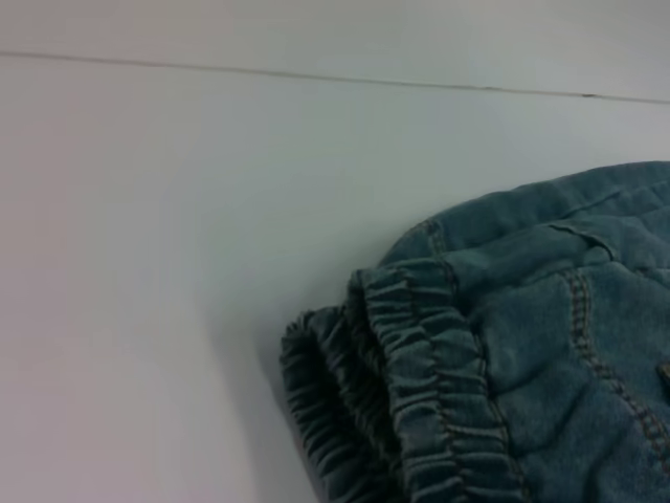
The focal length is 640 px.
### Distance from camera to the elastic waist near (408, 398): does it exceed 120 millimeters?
Yes.

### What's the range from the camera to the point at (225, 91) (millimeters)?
377 millimeters.

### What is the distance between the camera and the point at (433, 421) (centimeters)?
22.3 centimeters.

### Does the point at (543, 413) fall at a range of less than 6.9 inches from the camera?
No.

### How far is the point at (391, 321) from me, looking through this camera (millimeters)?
246 millimeters.

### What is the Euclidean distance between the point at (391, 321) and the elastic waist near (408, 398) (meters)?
0.032 meters.

